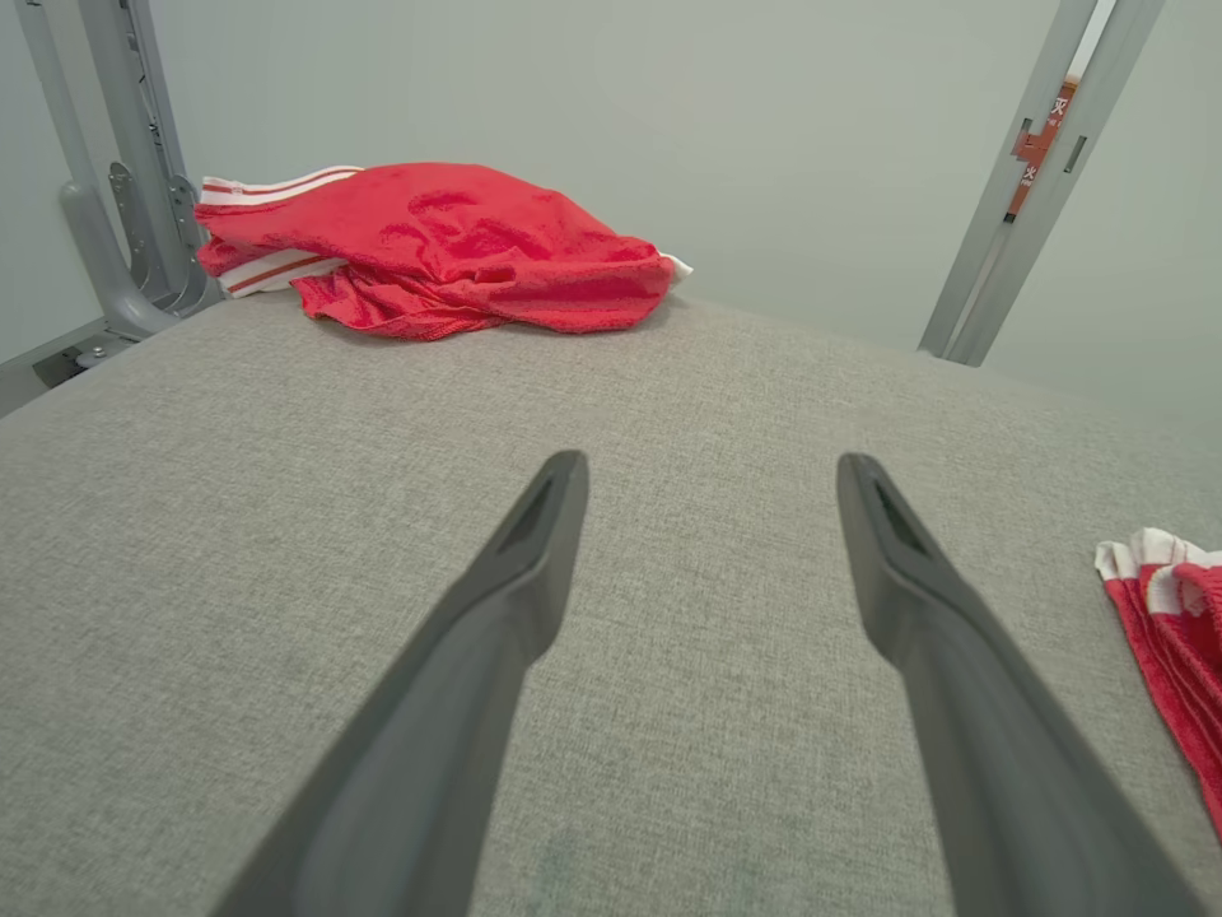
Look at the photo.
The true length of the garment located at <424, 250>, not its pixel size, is 266 mm.
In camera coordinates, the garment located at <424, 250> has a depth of 359 mm.
